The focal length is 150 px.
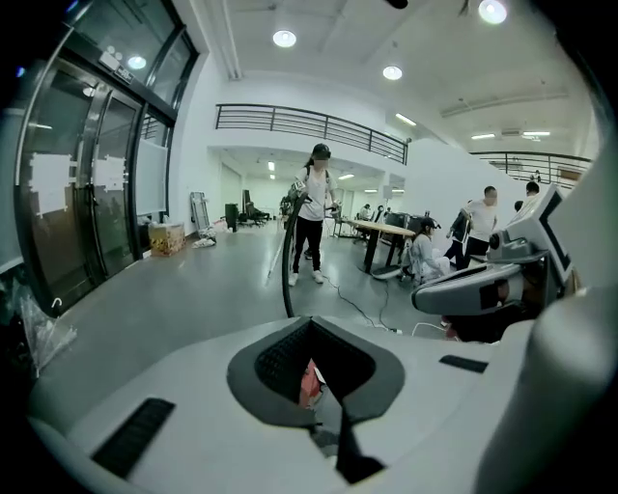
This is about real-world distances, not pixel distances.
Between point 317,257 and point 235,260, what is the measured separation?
4.265ft

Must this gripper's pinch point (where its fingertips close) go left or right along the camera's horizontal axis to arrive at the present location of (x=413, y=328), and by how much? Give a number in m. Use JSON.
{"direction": "right", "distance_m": 0.957}

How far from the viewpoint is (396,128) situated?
197.48 inches

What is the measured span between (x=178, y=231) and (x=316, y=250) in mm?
2419

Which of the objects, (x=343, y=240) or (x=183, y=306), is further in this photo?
(x=343, y=240)

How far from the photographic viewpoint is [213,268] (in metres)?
1.802

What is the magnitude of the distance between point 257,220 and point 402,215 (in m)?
5.706

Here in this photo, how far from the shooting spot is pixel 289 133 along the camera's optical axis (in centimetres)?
318.7

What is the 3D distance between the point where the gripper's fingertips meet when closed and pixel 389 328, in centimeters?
137.0

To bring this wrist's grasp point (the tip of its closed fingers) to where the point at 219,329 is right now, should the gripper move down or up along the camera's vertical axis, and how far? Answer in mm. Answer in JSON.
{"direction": "down", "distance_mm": 597}

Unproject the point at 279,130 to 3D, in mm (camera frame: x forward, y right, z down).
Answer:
(3199, -773, -3025)

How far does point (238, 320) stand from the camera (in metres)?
1.062

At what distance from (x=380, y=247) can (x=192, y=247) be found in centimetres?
444.3

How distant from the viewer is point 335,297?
150.9cm

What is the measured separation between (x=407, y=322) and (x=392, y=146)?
17.758ft

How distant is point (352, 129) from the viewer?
137.54 inches

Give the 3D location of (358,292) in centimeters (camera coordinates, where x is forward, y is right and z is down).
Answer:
(162.7, 58.4, 55.5)

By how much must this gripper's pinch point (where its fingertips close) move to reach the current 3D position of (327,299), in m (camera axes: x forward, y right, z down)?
(1.357, 0.187, 0.510)

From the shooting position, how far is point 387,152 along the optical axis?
3.996 meters

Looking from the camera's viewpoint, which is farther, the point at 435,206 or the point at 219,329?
the point at 435,206

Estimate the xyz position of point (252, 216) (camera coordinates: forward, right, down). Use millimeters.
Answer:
(6201, -2524, -1313)

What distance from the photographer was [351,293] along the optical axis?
5.256ft

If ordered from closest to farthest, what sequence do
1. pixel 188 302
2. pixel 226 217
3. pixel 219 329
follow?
1. pixel 219 329
2. pixel 188 302
3. pixel 226 217

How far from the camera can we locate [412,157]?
150.84 inches

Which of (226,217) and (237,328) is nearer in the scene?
(237,328)

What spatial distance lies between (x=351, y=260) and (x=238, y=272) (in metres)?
1.933

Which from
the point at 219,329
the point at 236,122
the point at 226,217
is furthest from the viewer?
the point at 226,217
